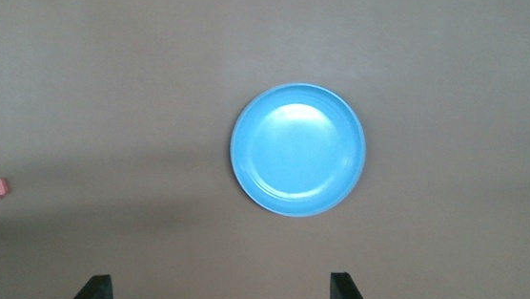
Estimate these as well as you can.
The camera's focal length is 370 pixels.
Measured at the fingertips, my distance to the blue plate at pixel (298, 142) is 41 centimetres.
